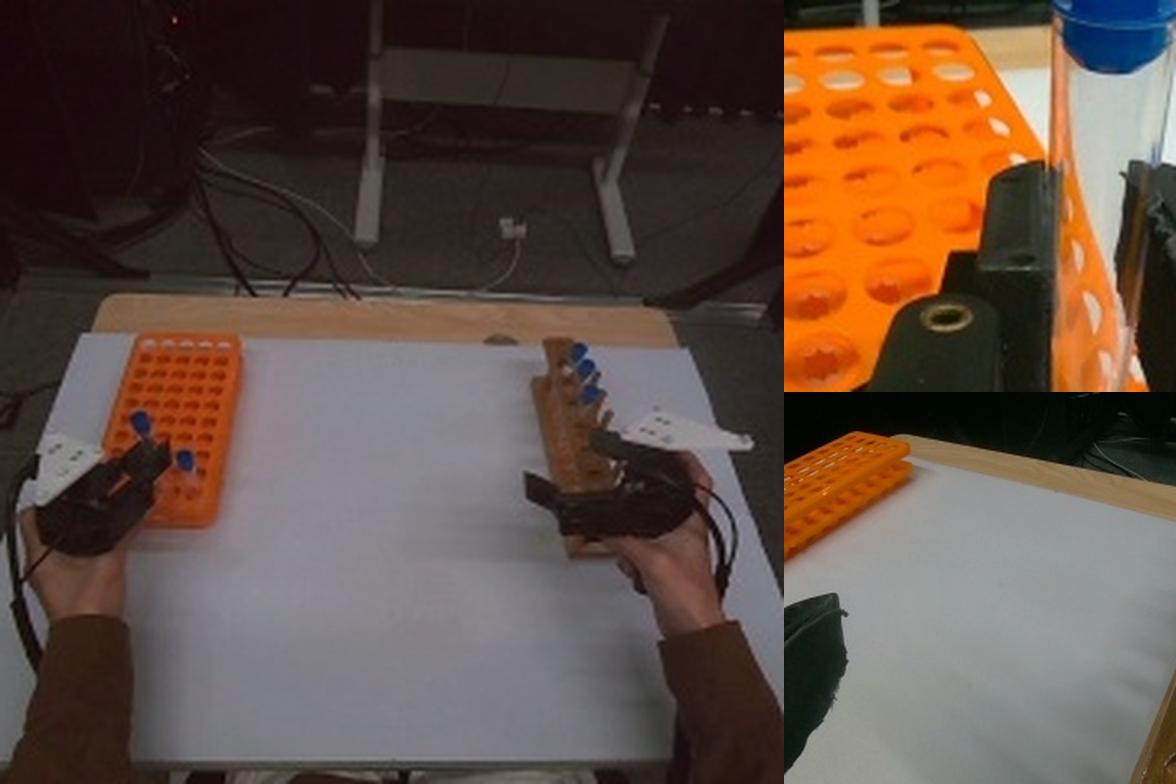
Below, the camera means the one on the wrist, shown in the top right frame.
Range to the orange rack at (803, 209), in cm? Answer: Maybe 19.7 cm.
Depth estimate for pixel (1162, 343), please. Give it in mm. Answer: Estimated at 79 mm.
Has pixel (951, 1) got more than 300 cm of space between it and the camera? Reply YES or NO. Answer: NO
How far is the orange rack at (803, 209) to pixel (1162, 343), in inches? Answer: They're about 5.6 in apart.
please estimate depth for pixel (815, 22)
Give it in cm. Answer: The camera is 184.1 cm from pixel (815, 22).
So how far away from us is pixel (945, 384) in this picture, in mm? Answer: About 62 mm from the camera.
